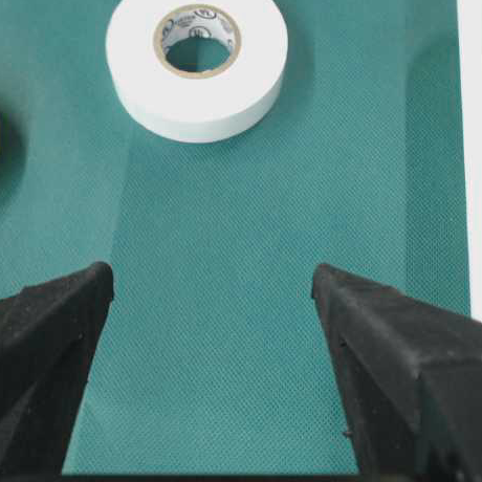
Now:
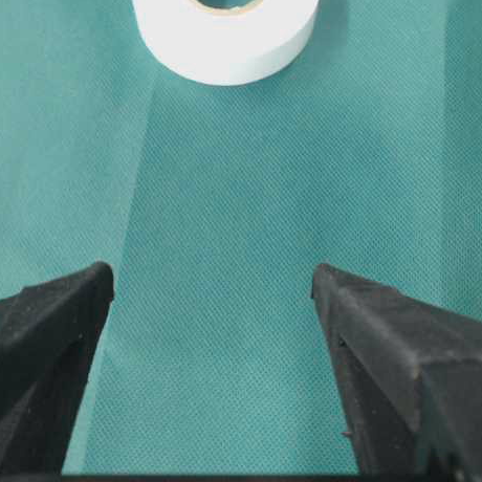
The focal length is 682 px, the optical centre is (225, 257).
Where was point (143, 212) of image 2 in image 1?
[121, 266]
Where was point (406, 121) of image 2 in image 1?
[370, 175]
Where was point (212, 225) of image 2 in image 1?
[188, 278]
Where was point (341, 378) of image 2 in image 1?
on the gripper
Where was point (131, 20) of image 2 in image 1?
[107, 80]
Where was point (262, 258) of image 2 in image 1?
[236, 309]
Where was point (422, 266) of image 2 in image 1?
hidden
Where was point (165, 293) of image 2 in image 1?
[144, 345]
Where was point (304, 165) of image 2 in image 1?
[275, 218]
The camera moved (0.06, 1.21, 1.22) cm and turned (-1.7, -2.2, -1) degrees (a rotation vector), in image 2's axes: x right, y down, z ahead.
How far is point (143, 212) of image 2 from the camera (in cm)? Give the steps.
Same point in image 1: (121, 266)
Lens distortion: small
Corrected for the turn = (121, 266) rotated by (1.7, 2.2, 1) degrees = (148, 244)
Parallax in y = 244 - 212 = 32 px
Pixels from centre = 244 - 257 = -13 px
Depth = (focal length × move down - pixels from centre × move ahead) / parallax = (682 × 1.21 - (-13) × 1.22) / 32 = (825.22 - (-15.86)) / 32 = 841.08 / 32 = 26.3 cm
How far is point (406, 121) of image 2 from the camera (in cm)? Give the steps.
Same point in image 1: (370, 175)
Lens distortion: small
Corrected for the turn = (370, 175) rotated by (1.7, 2.2, 1) degrees = (400, 156)
Parallax in y = 156 - 121 = 35 px
Pixels from centre = 156 - 257 = -101 px
Depth = (focal length × move down - pixels from centre × move ahead) / parallax = (682 × 1.21 - (-101) × 1.22) / 35 = (825.22 - (-123.22)) / 35 = 948.44 / 35 = 27.1 cm
